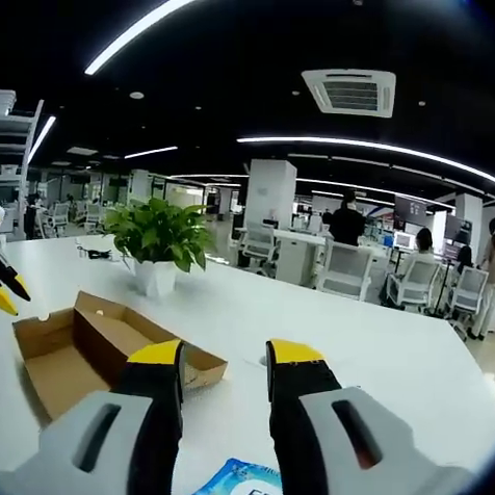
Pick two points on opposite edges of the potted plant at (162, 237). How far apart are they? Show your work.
Real size ≈ 26.4 cm
Opposite edges: (131, 257), (200, 215)
Apparent size = √((200 - 131)² + (257 - 215)²) = 81 px
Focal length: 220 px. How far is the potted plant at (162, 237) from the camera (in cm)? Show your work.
Depth = focal length × real size / apparent size = 220 × 26.4 / 81 = 71.7 cm
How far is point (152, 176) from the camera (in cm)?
554.3
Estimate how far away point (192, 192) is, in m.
5.672
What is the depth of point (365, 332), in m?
0.548
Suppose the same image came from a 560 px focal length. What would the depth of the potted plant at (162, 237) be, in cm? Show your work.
Depth = focal length × real size / apparent size = 560 × 26.4 / 81 = 182.5 cm
